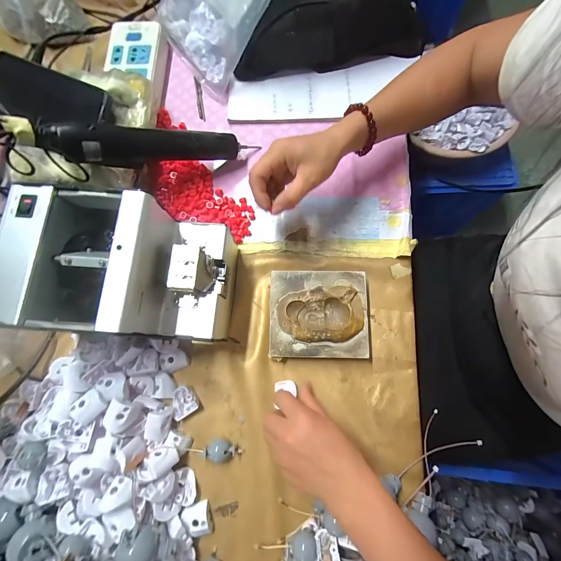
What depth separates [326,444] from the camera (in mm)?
260

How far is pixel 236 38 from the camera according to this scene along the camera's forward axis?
429 mm

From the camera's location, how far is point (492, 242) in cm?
43.3

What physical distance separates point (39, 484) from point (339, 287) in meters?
0.388

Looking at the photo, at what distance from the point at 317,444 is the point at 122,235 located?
25.2cm

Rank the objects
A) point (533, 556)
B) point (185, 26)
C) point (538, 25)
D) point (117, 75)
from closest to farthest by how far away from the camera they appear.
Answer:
point (538, 25) → point (117, 75) → point (185, 26) → point (533, 556)

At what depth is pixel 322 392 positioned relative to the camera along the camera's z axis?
1.130 feet

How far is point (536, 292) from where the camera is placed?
8.97 inches

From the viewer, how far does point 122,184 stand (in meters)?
0.359

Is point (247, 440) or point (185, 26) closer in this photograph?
point (247, 440)

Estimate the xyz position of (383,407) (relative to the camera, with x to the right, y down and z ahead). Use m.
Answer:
(0.123, 0.151, 0.340)

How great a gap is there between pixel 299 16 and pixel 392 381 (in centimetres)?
50.0

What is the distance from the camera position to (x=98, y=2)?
54.0 cm

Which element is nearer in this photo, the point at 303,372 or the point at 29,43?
the point at 303,372

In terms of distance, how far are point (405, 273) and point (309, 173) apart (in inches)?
7.32

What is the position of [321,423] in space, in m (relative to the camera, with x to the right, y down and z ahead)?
(0.040, 0.138, 0.274)

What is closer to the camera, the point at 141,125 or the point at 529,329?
the point at 529,329

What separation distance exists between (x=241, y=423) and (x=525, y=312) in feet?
1.015

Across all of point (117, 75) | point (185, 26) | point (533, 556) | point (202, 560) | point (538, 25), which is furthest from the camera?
point (533, 556)

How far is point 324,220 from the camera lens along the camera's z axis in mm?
392

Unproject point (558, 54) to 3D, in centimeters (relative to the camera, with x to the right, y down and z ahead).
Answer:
(22.8, -18.5, 23.2)

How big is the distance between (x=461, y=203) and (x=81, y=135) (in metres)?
1.028

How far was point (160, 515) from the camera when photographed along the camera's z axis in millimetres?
303
